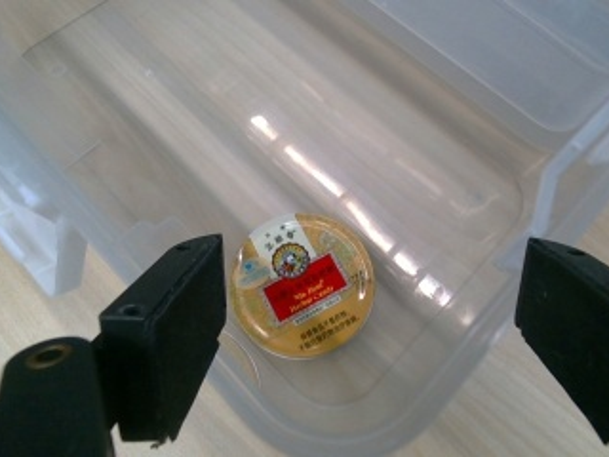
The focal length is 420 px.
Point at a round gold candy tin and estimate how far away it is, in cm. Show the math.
Location: (301, 280)
Edges: (302, 214), (302, 357)
Size in pixels = 357 - 214 = 143 px
True size ≈ 6.8 cm
Depth = focal length × true size / size in pixels = 420 × 6.8 / 143 = 20.0 cm
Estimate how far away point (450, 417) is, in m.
0.20
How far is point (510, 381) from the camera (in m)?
0.21
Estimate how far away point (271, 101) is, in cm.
26.4
